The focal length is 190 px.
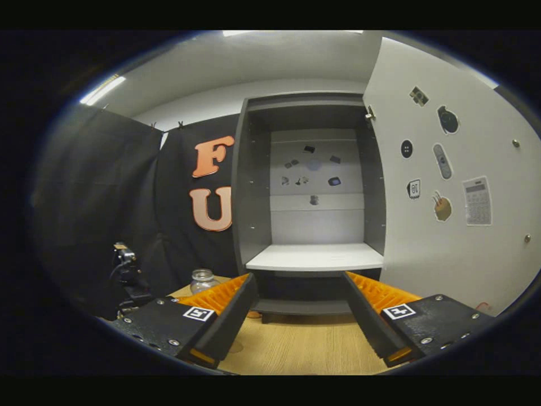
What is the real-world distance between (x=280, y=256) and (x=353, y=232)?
11.97 inches

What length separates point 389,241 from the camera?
31.8 cm

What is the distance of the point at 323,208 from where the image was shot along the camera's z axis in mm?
655

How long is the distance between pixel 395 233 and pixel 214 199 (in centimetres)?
84.8

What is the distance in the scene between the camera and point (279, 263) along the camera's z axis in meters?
0.459

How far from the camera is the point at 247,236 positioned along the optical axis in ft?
1.570

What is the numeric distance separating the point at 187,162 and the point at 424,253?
1105mm

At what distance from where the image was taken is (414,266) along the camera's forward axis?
0.659 ft

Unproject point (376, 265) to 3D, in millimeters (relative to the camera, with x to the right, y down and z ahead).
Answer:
(252, 175, 356)

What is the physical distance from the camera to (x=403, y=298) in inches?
2.81

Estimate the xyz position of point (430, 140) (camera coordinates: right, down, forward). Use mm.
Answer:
(205, -98, 152)

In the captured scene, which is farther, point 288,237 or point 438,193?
point 288,237

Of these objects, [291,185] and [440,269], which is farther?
[291,185]

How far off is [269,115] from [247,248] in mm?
477

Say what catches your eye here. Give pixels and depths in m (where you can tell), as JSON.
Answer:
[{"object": "door", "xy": [464, 198]}, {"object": "bare white shelf", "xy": [318, 256], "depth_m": 0.485}, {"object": "bottle", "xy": [202, 279]}]

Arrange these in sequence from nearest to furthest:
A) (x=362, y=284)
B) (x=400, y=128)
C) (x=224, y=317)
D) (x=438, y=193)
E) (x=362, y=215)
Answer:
(x=224, y=317), (x=362, y=284), (x=438, y=193), (x=400, y=128), (x=362, y=215)

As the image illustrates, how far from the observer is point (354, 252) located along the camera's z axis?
1.572 feet

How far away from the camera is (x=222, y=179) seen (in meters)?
0.932
